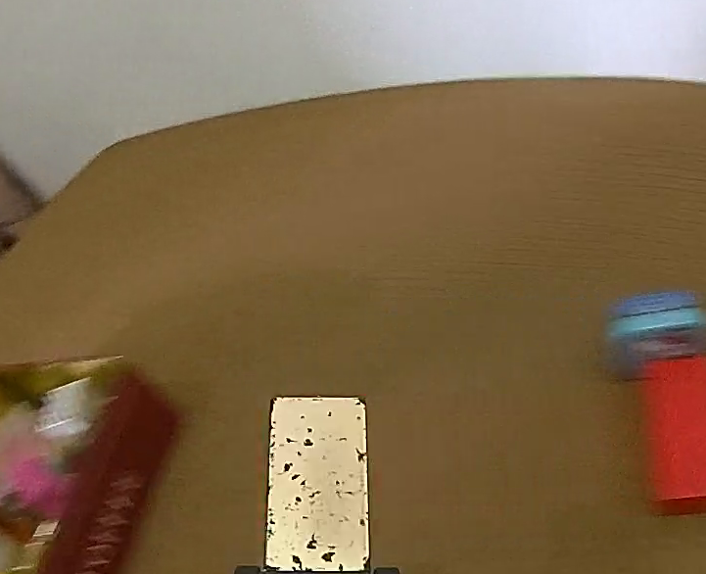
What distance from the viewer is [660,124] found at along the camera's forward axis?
1.134 ft

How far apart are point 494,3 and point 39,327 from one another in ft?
1.57

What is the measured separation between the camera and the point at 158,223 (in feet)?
1.71

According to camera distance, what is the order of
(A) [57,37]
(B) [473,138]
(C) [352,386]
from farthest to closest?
(A) [57,37] > (B) [473,138] > (C) [352,386]

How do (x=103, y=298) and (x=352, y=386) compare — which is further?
(x=103, y=298)

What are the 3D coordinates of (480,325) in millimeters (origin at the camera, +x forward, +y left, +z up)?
(286, -61, -17)

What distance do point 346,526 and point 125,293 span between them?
386 mm

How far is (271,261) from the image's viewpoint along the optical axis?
1.302 feet

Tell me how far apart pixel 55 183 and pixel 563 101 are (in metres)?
0.84

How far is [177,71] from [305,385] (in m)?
0.50

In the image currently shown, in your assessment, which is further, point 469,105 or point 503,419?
point 469,105

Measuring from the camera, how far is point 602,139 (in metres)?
0.35

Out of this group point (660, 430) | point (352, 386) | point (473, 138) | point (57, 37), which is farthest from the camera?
point (57, 37)

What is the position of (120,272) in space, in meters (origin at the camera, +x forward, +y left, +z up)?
(0.484, 0.194, 0.018)

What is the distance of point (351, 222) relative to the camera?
0.39 metres

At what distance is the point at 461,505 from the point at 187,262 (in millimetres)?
296

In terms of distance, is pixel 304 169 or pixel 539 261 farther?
pixel 304 169

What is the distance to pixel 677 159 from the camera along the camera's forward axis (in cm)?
31.9

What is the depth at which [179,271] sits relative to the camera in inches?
17.31

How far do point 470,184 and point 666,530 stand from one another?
0.24 metres

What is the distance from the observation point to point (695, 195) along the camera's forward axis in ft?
0.97

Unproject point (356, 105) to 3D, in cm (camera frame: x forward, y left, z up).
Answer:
(53.8, -0.5, 16.8)

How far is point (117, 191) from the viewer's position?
63.8 cm
